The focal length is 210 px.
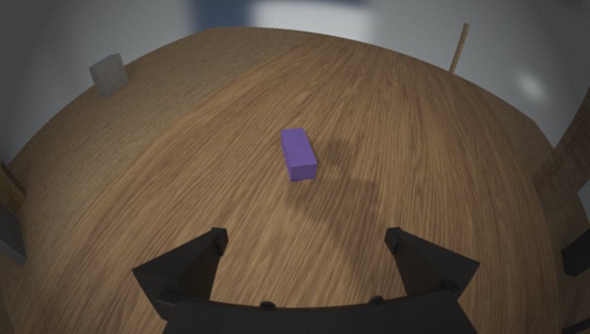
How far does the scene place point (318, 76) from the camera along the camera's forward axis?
2.318 feet

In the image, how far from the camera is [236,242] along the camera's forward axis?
29.6cm

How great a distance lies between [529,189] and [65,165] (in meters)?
3.07

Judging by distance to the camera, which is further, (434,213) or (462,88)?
(462,88)

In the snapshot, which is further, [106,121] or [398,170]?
[106,121]

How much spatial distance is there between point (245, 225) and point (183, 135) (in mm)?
294

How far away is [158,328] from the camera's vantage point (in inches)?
7.43

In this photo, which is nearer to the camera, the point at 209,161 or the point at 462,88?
the point at 209,161

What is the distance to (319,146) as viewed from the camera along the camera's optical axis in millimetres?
449

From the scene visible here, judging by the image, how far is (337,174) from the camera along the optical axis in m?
0.40

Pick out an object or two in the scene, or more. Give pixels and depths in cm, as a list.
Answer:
- block (298,154): 37.0 cm

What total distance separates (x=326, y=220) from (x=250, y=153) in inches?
8.07

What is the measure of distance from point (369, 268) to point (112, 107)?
2.91m

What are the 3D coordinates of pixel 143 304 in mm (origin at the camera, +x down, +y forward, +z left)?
(202, 207, 222)

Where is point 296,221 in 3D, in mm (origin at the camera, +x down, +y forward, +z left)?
(86, 326, -3)

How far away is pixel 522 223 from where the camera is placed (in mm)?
305

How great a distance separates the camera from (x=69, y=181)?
1.04 meters

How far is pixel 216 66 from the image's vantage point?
2424mm
